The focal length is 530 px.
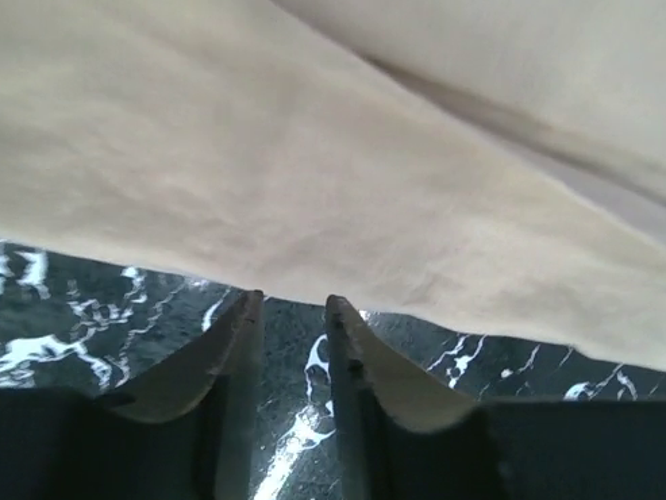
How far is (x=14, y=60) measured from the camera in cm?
16.4

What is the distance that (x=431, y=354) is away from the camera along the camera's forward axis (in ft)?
0.91

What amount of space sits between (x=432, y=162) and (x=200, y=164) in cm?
9.5

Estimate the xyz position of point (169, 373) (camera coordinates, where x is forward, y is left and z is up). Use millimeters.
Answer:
(86, 27, -21)

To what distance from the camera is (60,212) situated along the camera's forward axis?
0.19 metres

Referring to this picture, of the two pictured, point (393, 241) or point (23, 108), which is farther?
point (393, 241)

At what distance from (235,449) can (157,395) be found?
0.02 metres

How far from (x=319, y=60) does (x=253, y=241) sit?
3.01 inches

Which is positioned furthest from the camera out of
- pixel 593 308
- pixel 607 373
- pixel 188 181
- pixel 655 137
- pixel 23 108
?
pixel 607 373

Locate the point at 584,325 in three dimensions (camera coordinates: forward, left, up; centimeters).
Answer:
(29.2, -13.5, -4.0)

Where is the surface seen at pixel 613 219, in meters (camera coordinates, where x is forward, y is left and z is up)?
(0.261, -0.135, 0.015)

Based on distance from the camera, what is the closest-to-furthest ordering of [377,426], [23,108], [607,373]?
[377,426] < [23,108] < [607,373]

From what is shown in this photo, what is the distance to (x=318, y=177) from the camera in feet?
0.70

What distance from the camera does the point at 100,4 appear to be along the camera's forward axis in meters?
0.16

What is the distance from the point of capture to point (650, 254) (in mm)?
280

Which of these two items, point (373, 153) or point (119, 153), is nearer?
point (119, 153)

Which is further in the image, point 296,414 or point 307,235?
point 296,414

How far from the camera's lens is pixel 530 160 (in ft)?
0.76

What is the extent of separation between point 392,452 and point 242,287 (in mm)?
185

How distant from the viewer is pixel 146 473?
0.05 metres

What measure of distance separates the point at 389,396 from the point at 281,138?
140 millimetres

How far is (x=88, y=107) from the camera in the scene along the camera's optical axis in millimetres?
177

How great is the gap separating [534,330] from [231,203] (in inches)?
6.90
